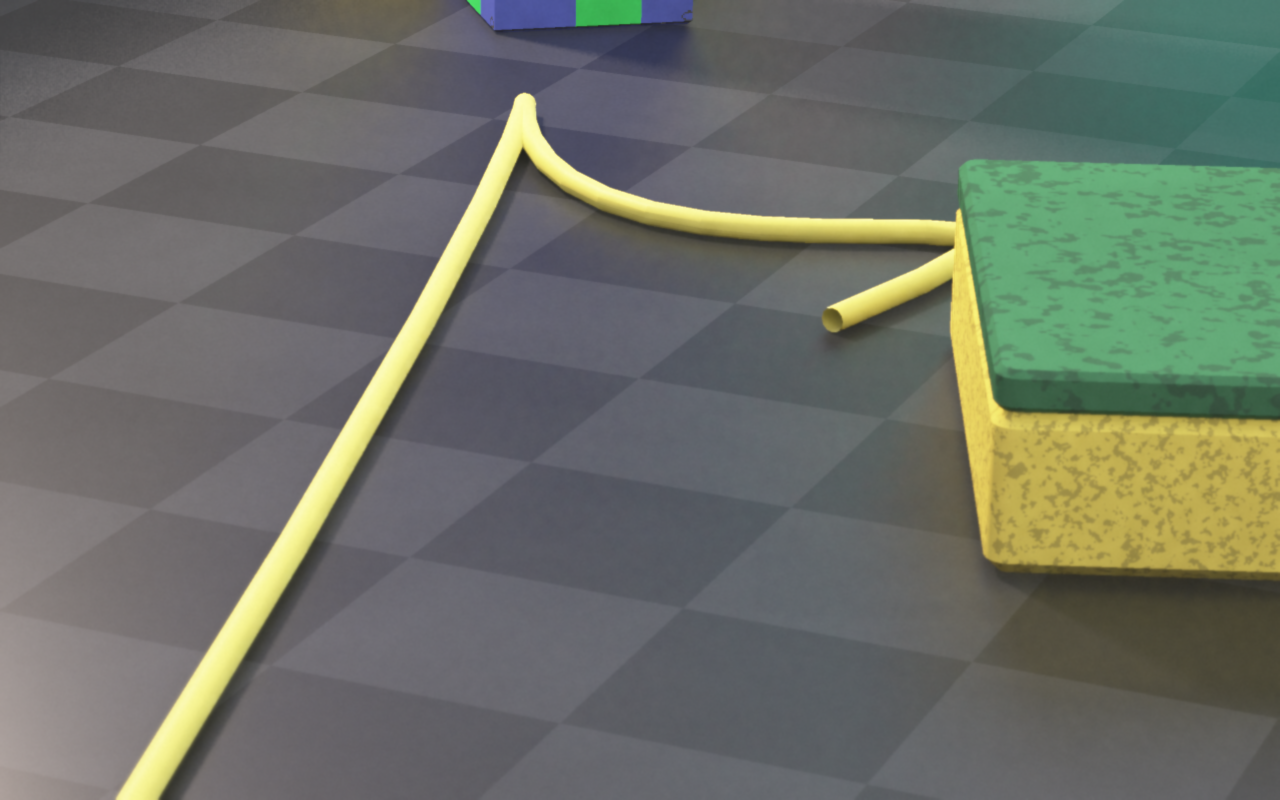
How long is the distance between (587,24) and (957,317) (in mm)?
210

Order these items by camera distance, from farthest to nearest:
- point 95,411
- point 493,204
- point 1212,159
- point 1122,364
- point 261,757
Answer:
point 1212,159 > point 493,204 > point 95,411 > point 1122,364 > point 261,757

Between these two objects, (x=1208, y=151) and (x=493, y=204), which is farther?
(x=1208, y=151)

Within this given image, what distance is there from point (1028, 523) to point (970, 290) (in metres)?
0.059

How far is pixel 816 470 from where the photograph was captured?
0.564m

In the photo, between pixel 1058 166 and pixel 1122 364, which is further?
pixel 1058 166

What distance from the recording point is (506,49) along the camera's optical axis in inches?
30.60

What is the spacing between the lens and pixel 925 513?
1.802ft

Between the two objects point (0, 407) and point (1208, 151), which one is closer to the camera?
point (0, 407)

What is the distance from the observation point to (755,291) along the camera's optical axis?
0.639 meters

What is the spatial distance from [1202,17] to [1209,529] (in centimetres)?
30.7

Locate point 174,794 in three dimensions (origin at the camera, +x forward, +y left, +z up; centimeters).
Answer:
(46.0, 5.4, -4.6)

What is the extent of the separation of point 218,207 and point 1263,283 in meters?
0.200

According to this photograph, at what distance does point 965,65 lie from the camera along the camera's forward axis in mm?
774

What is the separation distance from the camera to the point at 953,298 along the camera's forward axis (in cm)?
61.2

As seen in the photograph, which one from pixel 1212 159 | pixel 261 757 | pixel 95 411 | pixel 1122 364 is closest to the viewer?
pixel 261 757

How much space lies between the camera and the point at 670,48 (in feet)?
2.562

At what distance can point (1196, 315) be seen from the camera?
0.542 meters

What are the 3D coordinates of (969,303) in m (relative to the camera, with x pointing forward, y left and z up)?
(0.574, -0.048, 0.014)

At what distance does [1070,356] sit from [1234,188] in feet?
0.280

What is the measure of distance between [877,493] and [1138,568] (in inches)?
1.77

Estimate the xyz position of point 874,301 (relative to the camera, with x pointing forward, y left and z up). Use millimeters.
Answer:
(626, -37, 16)

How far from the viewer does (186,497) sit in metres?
0.549
